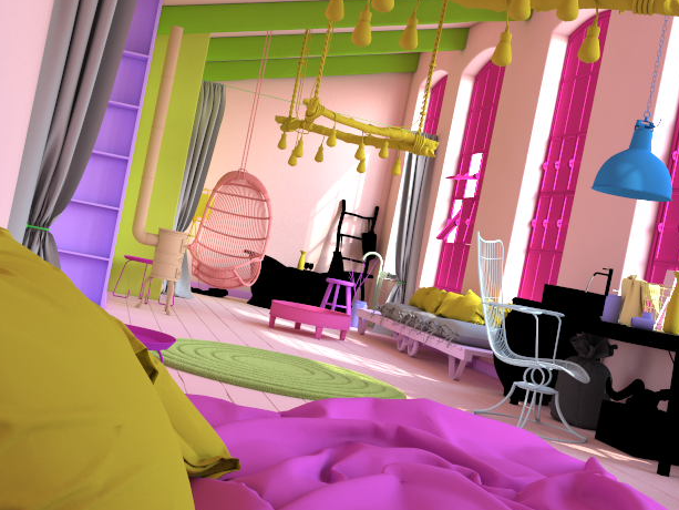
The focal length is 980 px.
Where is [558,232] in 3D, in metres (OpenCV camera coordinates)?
(2.12, -0.22, 9.78)

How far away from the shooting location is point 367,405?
9.86 feet

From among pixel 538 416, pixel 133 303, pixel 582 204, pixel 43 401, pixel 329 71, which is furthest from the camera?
pixel 329 71

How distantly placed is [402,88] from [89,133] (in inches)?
434

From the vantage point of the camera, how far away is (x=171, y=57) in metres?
9.59

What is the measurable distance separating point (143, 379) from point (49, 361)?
12.3 inches

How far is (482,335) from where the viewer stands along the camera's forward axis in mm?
9214

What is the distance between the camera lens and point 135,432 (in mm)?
1418

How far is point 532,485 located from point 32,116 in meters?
2.75

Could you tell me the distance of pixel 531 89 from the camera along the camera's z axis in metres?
10.6

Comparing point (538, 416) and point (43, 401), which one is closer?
point (43, 401)

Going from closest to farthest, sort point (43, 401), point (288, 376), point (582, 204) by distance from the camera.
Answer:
point (43, 401) → point (288, 376) → point (582, 204)

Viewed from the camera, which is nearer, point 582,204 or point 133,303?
point 582,204

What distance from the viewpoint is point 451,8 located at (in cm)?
1074

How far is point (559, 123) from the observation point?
10259mm

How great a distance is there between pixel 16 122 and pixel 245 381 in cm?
267

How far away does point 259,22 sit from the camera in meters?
10.3

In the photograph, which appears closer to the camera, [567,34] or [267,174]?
[567,34]

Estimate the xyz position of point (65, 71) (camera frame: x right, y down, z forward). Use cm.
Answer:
(-122, -82, 429)

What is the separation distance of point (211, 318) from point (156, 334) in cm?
632

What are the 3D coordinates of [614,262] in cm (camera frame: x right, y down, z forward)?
(223, 6, 823)

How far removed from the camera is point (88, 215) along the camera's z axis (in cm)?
897

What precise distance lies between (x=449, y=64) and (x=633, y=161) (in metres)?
6.97
